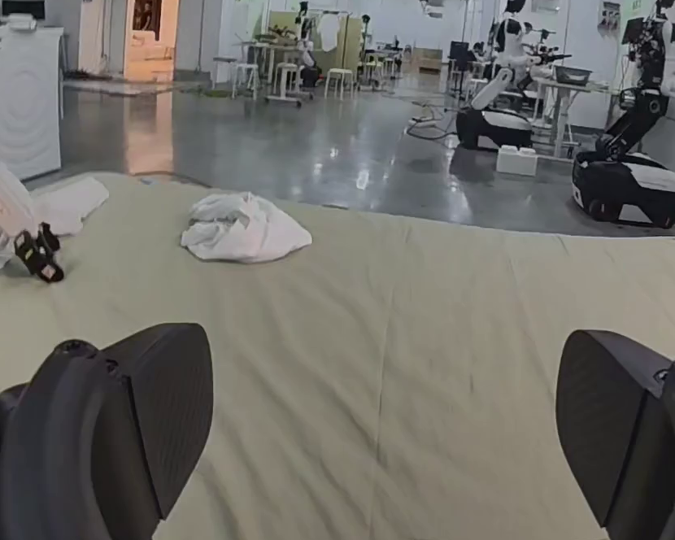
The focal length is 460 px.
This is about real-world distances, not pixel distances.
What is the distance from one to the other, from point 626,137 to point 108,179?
2.666 metres

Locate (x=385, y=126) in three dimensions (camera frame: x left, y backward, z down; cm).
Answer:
(-49.2, -463.2, -149.2)

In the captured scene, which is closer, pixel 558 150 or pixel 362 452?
pixel 362 452

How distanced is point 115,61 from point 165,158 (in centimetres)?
458.5

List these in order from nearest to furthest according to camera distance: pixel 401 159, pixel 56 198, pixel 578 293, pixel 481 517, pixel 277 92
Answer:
pixel 481 517, pixel 578 293, pixel 56 198, pixel 401 159, pixel 277 92

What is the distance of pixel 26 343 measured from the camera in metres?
0.525

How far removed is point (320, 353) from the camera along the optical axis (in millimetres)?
601

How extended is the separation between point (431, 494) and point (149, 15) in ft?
25.466

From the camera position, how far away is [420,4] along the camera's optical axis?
613.8cm

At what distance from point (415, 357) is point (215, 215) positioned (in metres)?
0.481

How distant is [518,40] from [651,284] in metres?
3.476

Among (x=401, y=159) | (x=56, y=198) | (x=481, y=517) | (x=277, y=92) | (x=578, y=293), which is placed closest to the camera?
(x=481, y=517)

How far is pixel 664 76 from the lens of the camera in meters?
1.978

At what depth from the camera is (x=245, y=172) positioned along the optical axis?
3005 millimetres

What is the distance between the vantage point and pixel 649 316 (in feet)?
2.189

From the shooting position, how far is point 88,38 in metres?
5.882

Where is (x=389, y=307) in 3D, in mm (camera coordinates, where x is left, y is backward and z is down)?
(-79, -713, 60)

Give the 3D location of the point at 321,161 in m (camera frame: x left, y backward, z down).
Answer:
(0.123, -3.353, -0.798)

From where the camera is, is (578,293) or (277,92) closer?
(578,293)

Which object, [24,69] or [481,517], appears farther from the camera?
[24,69]

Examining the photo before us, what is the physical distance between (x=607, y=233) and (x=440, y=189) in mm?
1115

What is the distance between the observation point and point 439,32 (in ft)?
20.670

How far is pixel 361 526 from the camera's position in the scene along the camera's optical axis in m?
0.377
